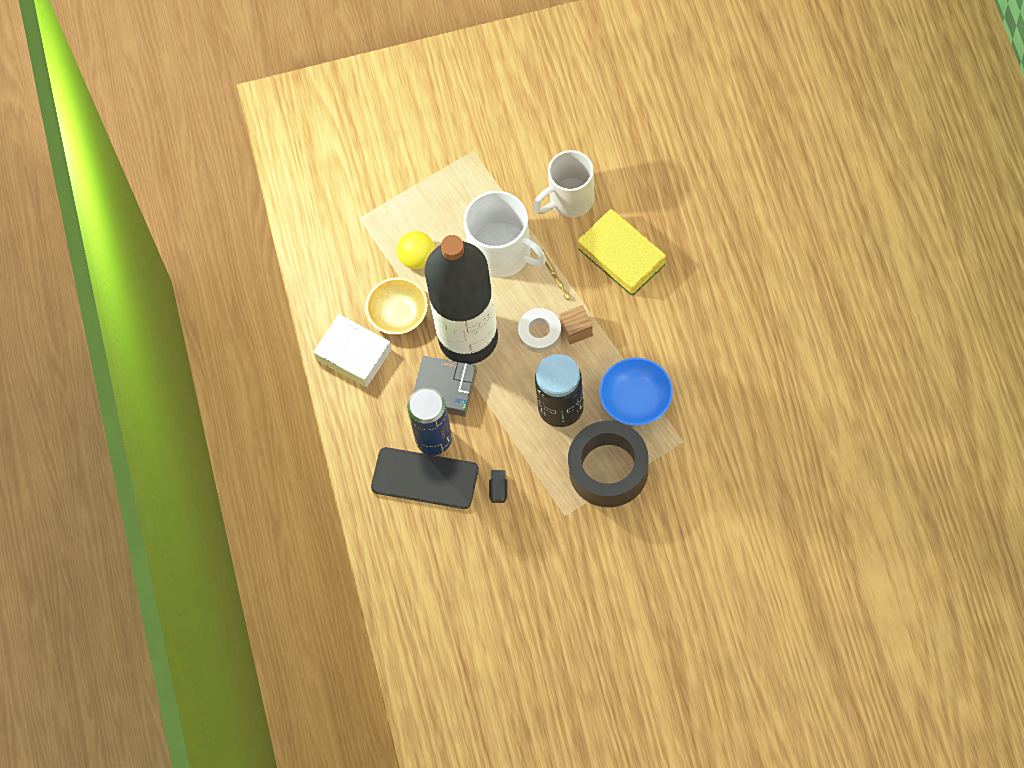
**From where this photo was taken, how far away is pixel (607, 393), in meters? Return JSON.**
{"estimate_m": 3.52}

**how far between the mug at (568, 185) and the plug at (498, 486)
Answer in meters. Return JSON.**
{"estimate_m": 0.49}

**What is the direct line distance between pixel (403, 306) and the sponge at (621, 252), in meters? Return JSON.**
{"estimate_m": 0.33}

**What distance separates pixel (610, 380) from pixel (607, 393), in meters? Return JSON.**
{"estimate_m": 0.02}

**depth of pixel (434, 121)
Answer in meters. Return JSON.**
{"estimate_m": 3.72}

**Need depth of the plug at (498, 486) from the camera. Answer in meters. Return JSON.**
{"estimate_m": 3.47}

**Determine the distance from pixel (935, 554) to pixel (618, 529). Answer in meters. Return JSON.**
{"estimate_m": 0.44}

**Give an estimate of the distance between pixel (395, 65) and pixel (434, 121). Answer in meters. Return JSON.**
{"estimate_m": 0.12}

